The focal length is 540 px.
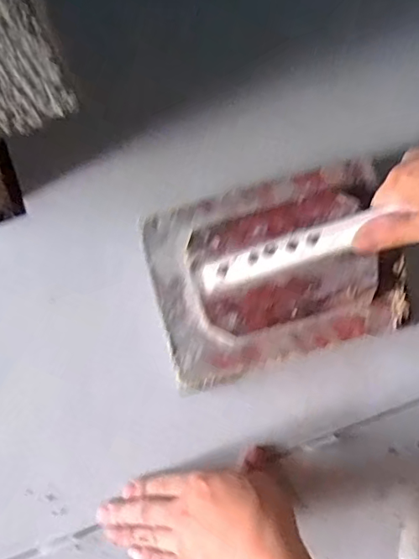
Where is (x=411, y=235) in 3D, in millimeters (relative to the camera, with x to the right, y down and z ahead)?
(152, -33, 395)

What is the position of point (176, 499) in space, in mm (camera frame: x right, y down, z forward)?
(-26, 176, 433)

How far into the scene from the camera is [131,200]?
1.679ft

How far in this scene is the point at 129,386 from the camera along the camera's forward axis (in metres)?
0.496

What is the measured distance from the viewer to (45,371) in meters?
0.493

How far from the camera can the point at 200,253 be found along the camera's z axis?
1.494ft

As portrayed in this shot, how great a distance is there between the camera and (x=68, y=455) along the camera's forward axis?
485 millimetres

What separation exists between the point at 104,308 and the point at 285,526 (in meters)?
0.246

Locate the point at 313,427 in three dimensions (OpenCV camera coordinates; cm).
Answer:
(9.4, 13.3, 48.1)

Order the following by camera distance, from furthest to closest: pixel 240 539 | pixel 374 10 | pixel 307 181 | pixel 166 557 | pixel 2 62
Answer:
pixel 374 10 > pixel 307 181 > pixel 166 557 > pixel 240 539 > pixel 2 62

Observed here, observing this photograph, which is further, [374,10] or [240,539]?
[374,10]

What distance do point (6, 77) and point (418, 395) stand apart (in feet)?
1.375

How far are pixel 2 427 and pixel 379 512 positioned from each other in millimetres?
342

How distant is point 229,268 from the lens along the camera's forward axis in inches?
17.24

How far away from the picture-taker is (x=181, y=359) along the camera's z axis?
0.458 metres

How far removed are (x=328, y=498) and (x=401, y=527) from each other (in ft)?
0.218

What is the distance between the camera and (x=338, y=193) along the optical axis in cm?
46.2

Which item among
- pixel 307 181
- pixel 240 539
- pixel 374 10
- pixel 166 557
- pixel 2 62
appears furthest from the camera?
pixel 374 10

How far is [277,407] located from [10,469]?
243 millimetres

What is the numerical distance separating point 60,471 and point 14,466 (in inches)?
1.61

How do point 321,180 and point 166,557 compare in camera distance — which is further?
point 321,180

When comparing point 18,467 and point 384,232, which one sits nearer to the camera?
point 384,232

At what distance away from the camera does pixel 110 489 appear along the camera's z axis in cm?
47.9
